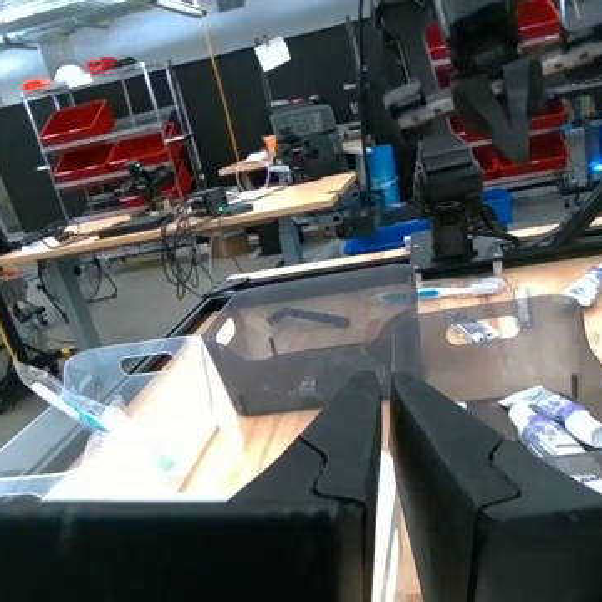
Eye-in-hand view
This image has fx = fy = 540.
<question>Hit the white cap at (586, 427) sideways toward the nearest side edge of the frame. Which way is that, left or right? Answer in JSON.</question>
<answer>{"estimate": "right"}</answer>
<question>A vertical line starts at the photo's centre and slides sideways. To reach a side edge without ever crossing the white toothpaste tube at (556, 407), which way should it slide, right or left? Answer in JSON.</question>
<answer>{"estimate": "left"}</answer>
<question>Seen from the wrist camera, if the arm fetches the white toothpaste tube and brings it back to the gripper's starting point, is the trip back a move to the left? Answer in JSON.</question>
<answer>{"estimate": "yes"}</answer>
